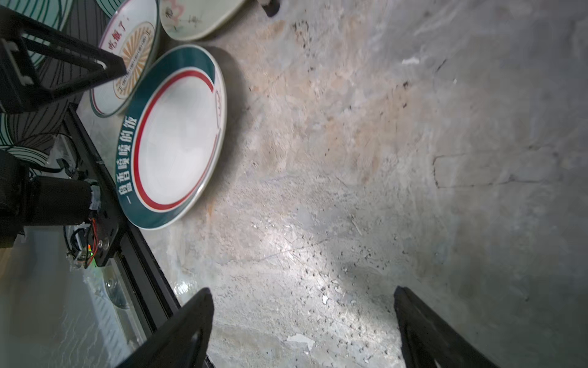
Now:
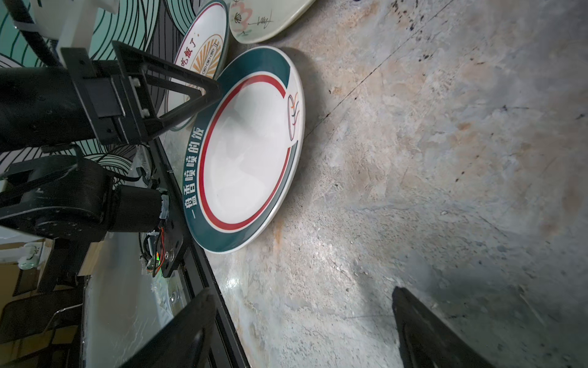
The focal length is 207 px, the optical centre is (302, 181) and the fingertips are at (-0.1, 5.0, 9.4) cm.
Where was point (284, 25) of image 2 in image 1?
[213, 27]
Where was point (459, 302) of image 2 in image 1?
[324, 232]
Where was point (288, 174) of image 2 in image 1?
[214, 156]
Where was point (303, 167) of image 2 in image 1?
[229, 151]
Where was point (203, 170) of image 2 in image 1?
[138, 158]
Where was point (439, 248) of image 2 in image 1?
[315, 200]
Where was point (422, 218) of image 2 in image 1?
[306, 181]
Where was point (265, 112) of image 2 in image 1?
[196, 104]
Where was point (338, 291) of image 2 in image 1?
[255, 242]
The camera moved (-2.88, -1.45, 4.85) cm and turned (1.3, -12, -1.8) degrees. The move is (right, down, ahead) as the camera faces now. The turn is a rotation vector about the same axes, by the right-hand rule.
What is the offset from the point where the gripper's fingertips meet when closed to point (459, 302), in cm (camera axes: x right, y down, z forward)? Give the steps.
Same point in image 1: (324, 232)
Lens distortion: small
Corrected for the turn = (324, 232) rotated by (-1.3, 12, 1.8) degrees = (368, 241)
Shift in x = 368 - 459 = -91 px
Pixels from centre = 368 - 302 = 66 px
Depth = (focal length * move right - pixels from centre * move ahead) / shift = (207 * (-2.88) - 66 * 4.85) / (-91) = (-596.16 - 320.1) / (-91) = -916.26 / (-91) = 10.1 cm
Right of the camera ~ 7.6 cm
Down from the camera ~ 5.6 cm
Offset = (right, down, depth) - fingertips = (7.6, 5.6, 10.1) - (-0.1, 5.0, 9.4) = (7.7, 0.6, 0.7) cm
Would closing now pinch that exact spot? no
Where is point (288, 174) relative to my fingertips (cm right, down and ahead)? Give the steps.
Same point in image 1: (214, 156)
Lens distortion: small, but non-square pixels can throw off triangulation
Depth ~ 15.1 cm
Right of the camera = (x - centre x) * depth / focal length = (288 - 302) * 15.1 / 207 = -1.0 cm
Down from the camera = (y - centre y) * depth / focal length = (174 - 181) * 15.1 / 207 = -0.5 cm
Offset = (right, down, depth) - fingertips = (-1.0, -0.5, 15.1) - (-0.1, 5.0, 9.4) = (-0.9, -5.5, 5.7) cm
Would closing now pinch that exact spot? no
